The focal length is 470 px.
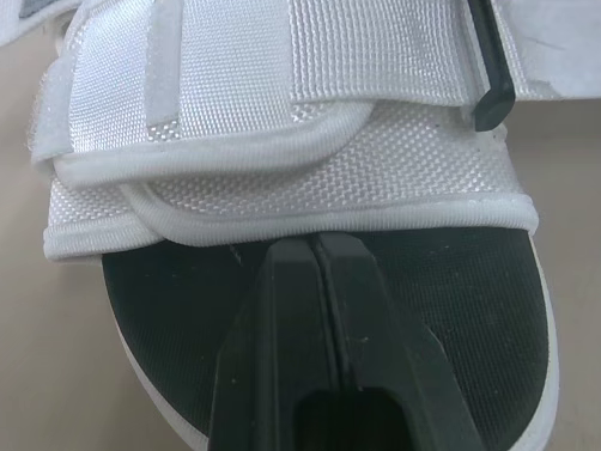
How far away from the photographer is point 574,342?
10.3 cm

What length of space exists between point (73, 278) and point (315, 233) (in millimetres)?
89

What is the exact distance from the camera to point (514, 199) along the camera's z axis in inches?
3.72

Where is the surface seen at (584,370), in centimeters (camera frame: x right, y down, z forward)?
(5.8, 2.9, 9.9)

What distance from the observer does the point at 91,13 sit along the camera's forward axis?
0.101m

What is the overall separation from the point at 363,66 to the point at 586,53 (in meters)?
0.050

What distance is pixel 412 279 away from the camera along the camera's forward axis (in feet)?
0.323

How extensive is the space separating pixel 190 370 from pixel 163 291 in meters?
0.022

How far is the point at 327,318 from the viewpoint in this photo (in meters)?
0.064

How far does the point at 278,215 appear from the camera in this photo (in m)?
0.090

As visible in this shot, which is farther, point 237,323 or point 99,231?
point 99,231

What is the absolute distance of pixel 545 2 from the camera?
10.1cm

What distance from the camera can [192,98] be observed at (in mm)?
85

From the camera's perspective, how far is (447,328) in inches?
3.65

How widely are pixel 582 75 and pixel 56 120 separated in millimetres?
108

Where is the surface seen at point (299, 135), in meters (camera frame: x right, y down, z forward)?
(0.000, -0.016, 0.083)

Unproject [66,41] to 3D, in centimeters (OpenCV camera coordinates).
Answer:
(-5.5, -4.4, 10.8)

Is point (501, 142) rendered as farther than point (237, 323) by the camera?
Yes

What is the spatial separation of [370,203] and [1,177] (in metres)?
0.167

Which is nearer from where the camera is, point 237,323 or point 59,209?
point 237,323
